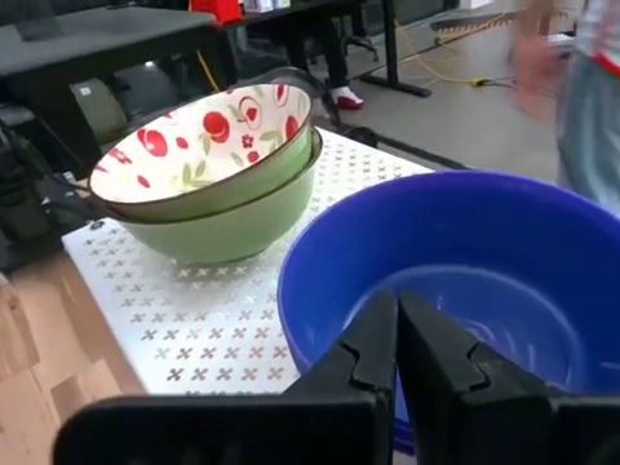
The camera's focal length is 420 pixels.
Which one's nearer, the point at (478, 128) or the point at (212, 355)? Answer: point at (212, 355)
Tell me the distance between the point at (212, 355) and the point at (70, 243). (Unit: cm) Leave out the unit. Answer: 16.1
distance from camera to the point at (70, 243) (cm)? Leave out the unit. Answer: 29.9
